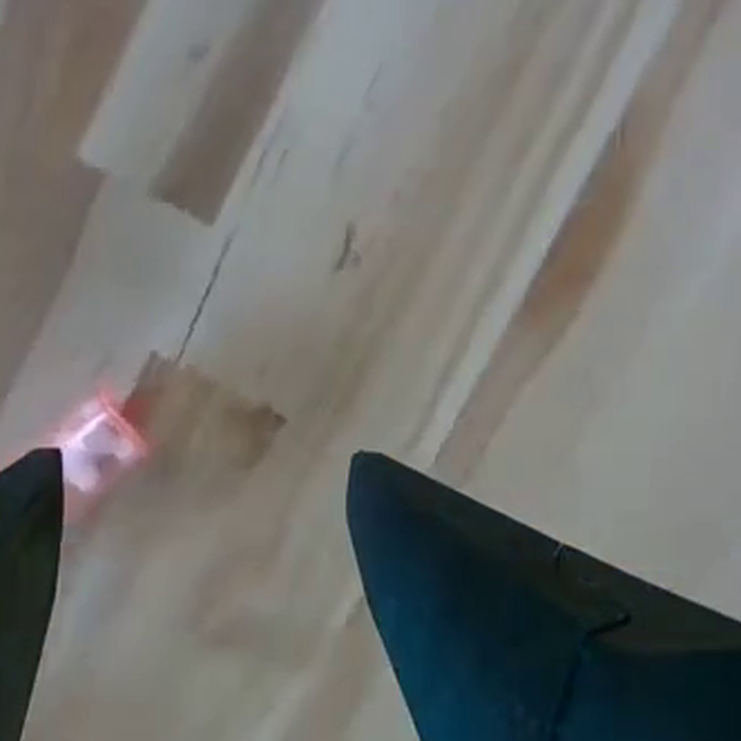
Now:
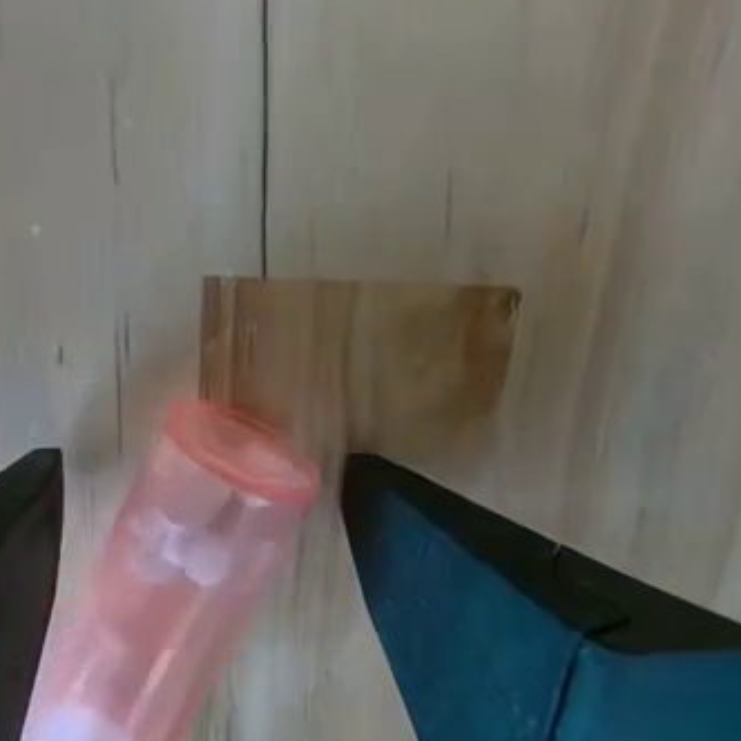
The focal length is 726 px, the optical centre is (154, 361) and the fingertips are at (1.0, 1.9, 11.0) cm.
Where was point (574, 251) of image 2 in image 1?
[314, 410]
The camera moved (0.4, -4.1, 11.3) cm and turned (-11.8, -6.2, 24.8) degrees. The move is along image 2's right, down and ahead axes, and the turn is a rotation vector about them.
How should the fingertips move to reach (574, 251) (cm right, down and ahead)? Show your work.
In image 1: (314, 410)
Lens distortion: small
Corrected for the turn = (314, 410) rotated by (11.8, 6.2, -24.8) degrees = (373, 170)
Shift in x = 373 - 574 = -201 px
Pixels from centre = 373 - 154 = 219 px
Depth = (focal length * move right - pixels from centre * move ahead) / shift = (726 * 0.4 - 219 * 11.3) / (-201) = (290.4 - 2474.7) / (-201) = -2184.3 / (-201) = 10.9 cm
Right of the camera = (x - centre x) * depth / focal length = (574 - 154) * 10.9 / 726 = 6.3 cm
Down from the camera = (y - centre y) * depth / focal length = (251 - 361) * 10.9 / 726 = -1.7 cm
From the fingertips = (right, down, depth) - fingertips = (6.3, -1.7, 10.9) - (1.0, 1.9, 11.0) = (5.3, -3.6, -0.1) cm
Between the fingers? no
